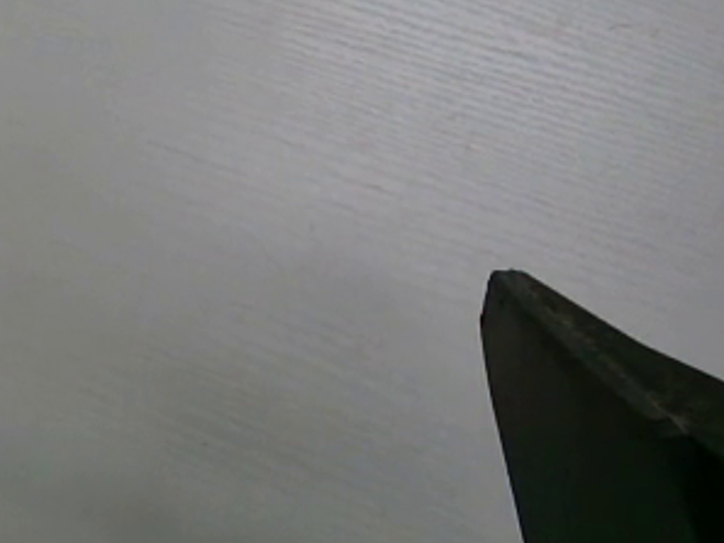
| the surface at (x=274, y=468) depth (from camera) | 31.6 cm. |
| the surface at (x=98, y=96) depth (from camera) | 31.0 cm. |
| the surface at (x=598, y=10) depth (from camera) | 32.0 cm. |
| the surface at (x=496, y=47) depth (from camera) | 31.8 cm. |
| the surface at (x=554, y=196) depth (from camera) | 32.0 cm. |
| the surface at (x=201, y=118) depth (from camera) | 31.2 cm. |
